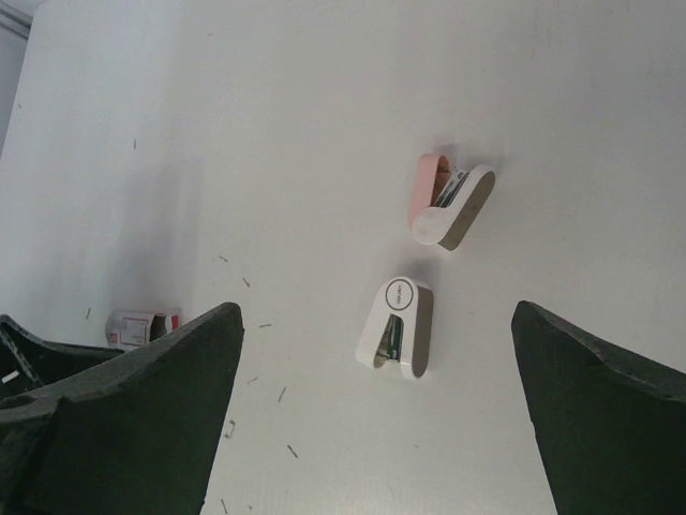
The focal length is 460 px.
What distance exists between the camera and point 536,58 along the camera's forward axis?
0.30m

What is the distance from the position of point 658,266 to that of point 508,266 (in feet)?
0.28

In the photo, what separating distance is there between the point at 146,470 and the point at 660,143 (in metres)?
0.30

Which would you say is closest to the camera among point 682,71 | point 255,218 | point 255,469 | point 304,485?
point 682,71

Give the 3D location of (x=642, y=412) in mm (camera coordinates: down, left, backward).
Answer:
(26, -50, -73)

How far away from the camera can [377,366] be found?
1.018 ft

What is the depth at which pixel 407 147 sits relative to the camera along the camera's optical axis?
348 millimetres

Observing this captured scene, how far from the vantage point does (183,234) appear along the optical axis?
1.550 feet

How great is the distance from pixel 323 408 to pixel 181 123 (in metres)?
0.34

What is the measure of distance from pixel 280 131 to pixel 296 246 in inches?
4.44

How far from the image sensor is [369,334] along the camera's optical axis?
30.9 cm

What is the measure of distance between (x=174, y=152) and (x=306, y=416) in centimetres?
31.8

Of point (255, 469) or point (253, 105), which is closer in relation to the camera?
point (255, 469)

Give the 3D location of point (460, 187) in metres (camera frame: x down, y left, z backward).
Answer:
(-0.045, -0.075, -0.290)

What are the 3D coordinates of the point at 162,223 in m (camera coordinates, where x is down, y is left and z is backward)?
(-0.035, 0.186, -0.494)

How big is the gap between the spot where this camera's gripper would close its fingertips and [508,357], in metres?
0.17

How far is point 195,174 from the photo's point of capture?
0.48 m

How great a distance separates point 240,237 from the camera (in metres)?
0.43

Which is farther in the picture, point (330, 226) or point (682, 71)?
point (330, 226)

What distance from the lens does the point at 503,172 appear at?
0.992 ft

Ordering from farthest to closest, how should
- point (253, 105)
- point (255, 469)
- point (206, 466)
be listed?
point (253, 105)
point (255, 469)
point (206, 466)

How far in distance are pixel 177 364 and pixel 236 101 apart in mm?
412

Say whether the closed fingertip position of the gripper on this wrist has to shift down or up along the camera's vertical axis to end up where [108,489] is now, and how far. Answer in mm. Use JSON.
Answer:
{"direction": "down", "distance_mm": 21}

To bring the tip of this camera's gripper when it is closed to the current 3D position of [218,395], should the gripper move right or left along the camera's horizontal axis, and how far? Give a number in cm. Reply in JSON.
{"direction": "left", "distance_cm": 4.5}

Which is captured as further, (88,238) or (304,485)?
(88,238)

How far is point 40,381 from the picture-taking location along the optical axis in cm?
35.1

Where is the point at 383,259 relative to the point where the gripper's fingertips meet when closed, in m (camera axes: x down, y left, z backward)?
(-0.016, -0.019, -0.192)
